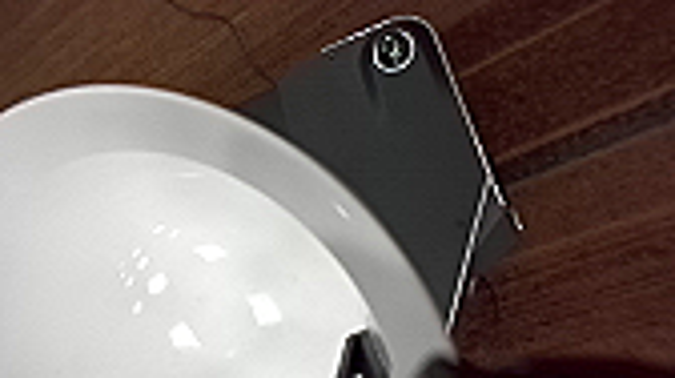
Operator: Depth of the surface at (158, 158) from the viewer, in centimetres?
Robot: About 15.3 centimetres.
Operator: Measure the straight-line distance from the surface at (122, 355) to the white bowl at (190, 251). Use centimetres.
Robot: About 5.5 centimetres.
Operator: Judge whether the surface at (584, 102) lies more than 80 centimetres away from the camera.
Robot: No.
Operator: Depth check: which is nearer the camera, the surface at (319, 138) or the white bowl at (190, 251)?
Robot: The white bowl at (190, 251).
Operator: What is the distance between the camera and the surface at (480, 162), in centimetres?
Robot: About 40.5 centimetres.
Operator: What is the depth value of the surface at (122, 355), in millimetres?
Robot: About 165 millimetres.
